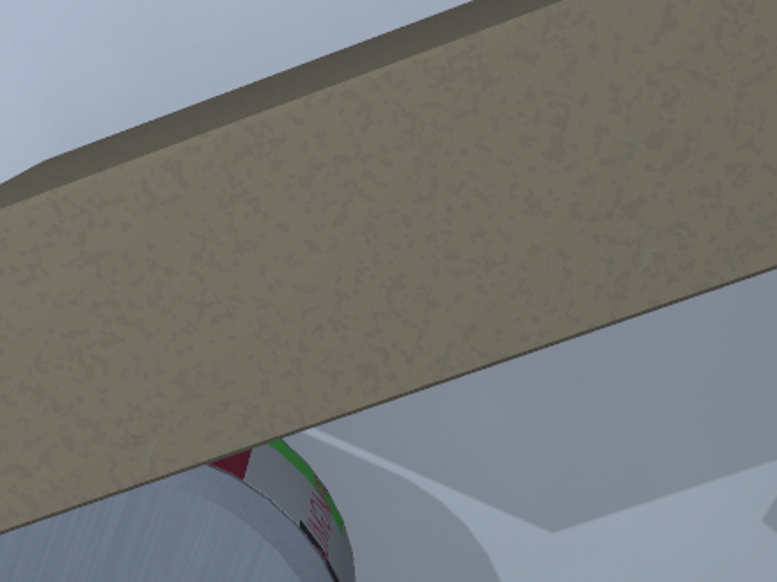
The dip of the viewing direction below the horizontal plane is 74°.
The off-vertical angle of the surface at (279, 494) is 0°.
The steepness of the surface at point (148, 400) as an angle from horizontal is 0°.
